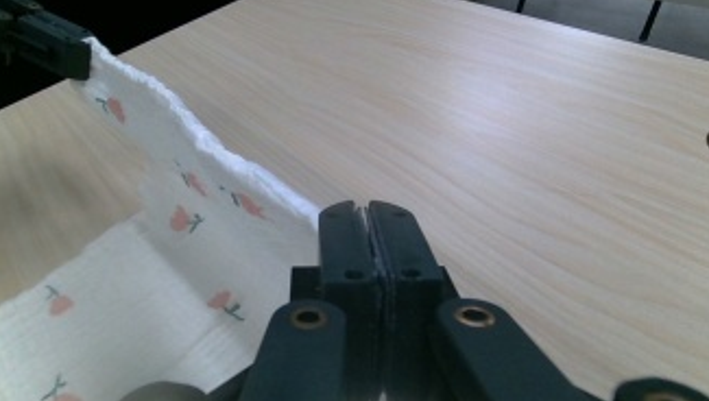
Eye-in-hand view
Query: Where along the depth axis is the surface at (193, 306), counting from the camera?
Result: 270 millimeters
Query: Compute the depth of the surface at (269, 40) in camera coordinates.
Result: 517 millimeters
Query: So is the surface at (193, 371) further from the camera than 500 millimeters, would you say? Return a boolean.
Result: false
